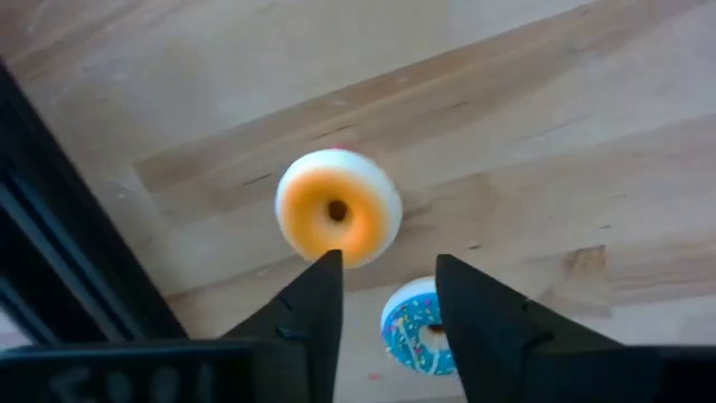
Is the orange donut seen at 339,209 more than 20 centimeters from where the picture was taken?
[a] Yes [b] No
[b]
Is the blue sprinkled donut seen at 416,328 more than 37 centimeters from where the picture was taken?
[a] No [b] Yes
[a]
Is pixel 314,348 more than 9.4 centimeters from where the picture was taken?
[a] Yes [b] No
[b]
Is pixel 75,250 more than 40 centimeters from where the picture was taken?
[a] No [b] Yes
[a]
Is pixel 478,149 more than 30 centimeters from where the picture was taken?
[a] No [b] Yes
[a]
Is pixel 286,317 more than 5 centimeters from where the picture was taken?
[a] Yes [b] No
[a]
